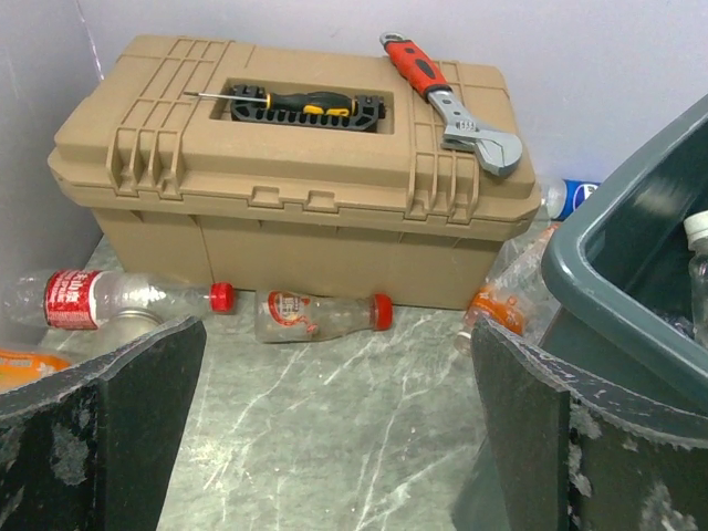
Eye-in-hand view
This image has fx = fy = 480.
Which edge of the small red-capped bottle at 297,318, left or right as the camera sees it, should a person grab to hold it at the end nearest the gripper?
Right.
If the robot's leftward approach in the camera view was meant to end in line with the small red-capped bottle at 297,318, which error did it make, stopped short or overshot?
Stopped short.
